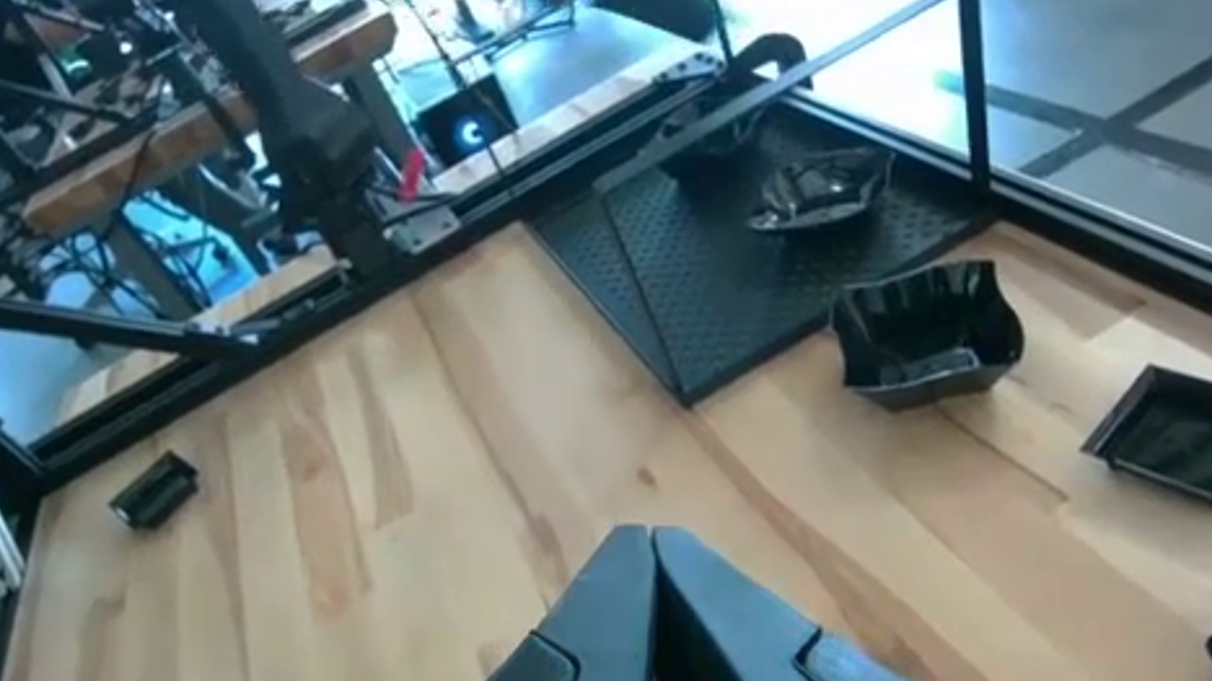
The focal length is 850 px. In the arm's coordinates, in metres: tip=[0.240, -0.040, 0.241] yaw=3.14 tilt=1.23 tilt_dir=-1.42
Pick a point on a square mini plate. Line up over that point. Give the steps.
Square mini plate: pixel (1192, 433)
Where the gripper would land: below the picture
Offset right in the picture ≈ 0.170 m
Offset up in the picture ≈ 0.203 m
Picture right, in the arm's axes = (cos(yaw), sin(yaw)) = (cos(3.14), sin(3.14)) = (-1.000, 0.002)
Picture up, in the arm's axes = (-sin(yaw), cos(yaw)) = (-0.002, -1.000)
Move = offset right · picture right + offset up · picture up = 0.170 · (-1.000, 0.002) + 0.203 · (-0.002, -1.000) = (-0.170, -0.203) m
Target = tip + move = (0.240, -0.040) + (-0.170, -0.203) = (0.070, -0.243) m
Length of the move = √((-0.170)² + (-0.203)²) = 0.265 m
Already lined up (within 0.02 m)? 0.265 ≥ 0.02, so no
